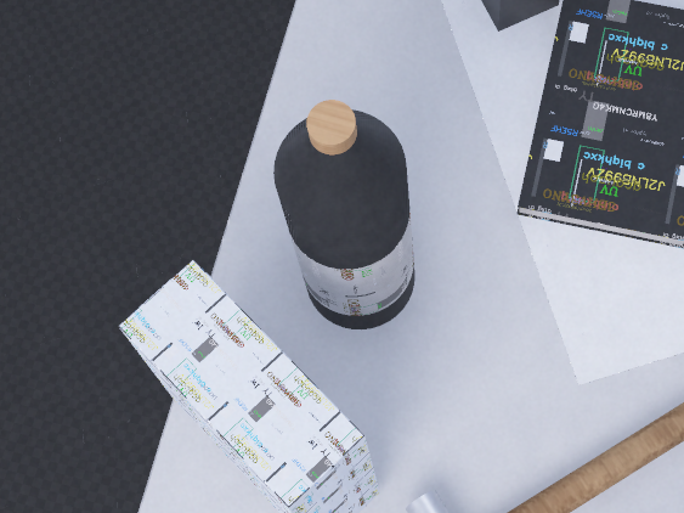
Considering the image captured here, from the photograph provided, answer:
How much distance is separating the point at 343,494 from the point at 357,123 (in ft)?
0.88

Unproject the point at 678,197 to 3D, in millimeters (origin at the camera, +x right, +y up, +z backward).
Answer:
(269, 47, -1206)

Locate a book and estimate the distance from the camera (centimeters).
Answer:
(623, 118), 123.1 centimeters

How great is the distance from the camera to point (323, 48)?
4.238ft

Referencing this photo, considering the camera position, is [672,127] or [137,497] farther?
[137,497]

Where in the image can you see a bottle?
(348, 214)

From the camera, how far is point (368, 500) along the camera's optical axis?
3.788 feet

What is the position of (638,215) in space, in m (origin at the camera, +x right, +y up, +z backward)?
(0.236, 0.032, -1.203)

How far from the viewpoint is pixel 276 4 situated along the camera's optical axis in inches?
91.30

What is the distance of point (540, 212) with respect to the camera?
1.22 meters

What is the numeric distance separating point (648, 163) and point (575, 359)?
170 millimetres

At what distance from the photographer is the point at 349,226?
3.240 ft

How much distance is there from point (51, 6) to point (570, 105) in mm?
1298

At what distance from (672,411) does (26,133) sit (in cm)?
137.0

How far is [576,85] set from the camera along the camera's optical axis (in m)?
1.24

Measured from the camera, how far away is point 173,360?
3.250ft

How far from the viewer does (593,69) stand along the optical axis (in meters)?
1.25

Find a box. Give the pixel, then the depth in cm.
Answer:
[254,404], 97.8 cm

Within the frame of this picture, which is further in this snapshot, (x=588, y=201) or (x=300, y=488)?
(x=588, y=201)
